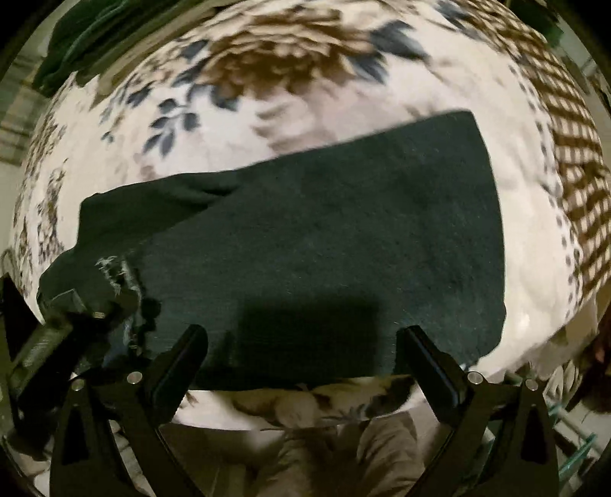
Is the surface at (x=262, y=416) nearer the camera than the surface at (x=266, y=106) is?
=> No
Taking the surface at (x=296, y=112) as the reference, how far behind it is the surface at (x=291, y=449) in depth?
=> by 269 mm
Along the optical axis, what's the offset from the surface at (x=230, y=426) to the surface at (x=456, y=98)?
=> Around -76 mm, I think.
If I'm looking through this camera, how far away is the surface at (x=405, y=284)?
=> The depth is 128 mm.
